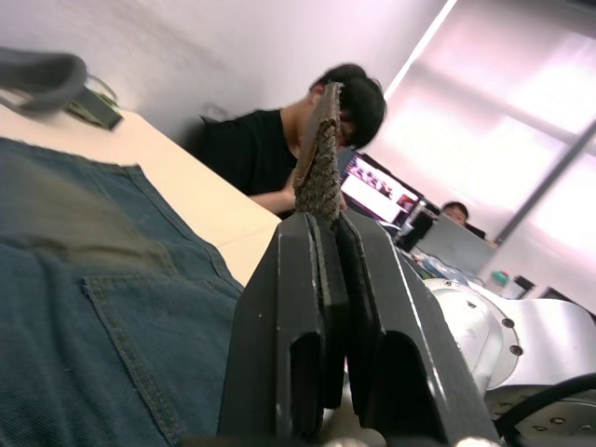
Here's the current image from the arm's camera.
- 3D dist point (57,413) to point (20,142): 33.9 centimeters
- 3D distance between point (502,402) and point (327,96): 16.3 centimeters
- measured depth of point (56,83): 51.2 centimeters
- nearer of point (331,247) and point (327,96): point (331,247)
- extra depth of point (20,142) over point (57,413): 22.3 centimeters
